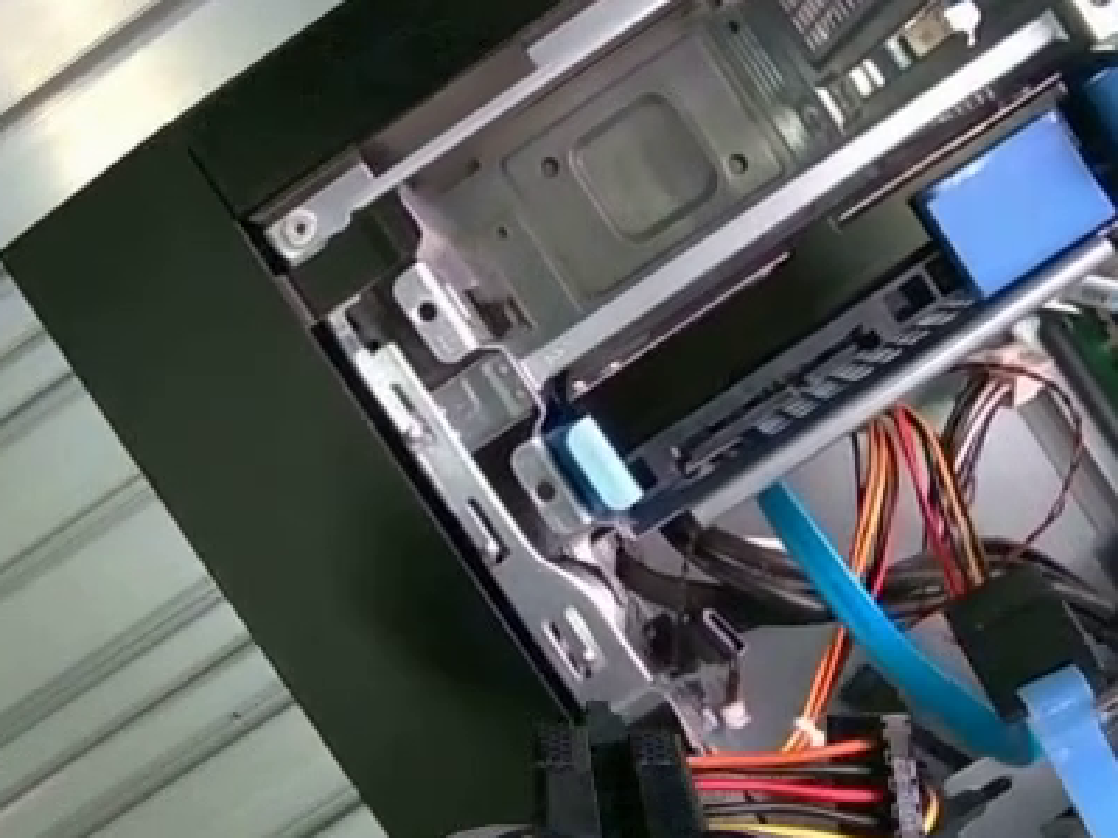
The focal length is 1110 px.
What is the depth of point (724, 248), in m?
0.188
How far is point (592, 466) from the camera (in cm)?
18.2
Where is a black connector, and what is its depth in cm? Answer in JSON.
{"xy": [1015, 632], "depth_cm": 13.8}
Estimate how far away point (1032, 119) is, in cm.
18.5
